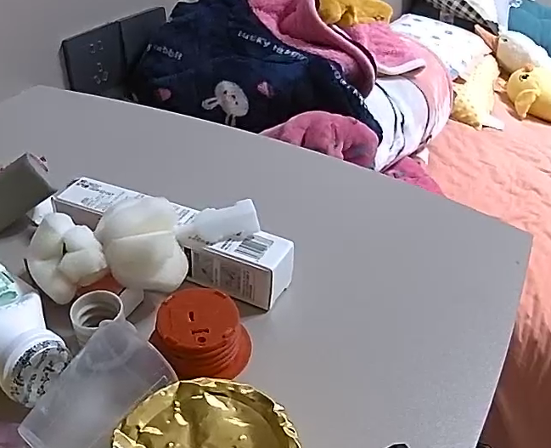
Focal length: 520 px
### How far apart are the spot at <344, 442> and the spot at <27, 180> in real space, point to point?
roughly 8.9 inches

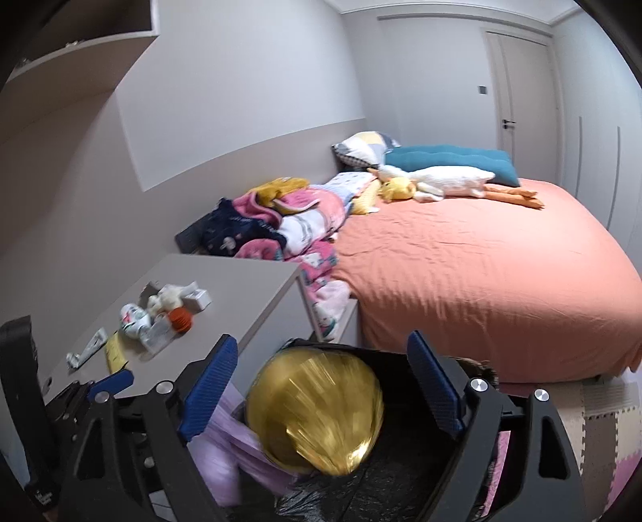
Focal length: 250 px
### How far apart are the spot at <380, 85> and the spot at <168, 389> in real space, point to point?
roughly 120.0 inches

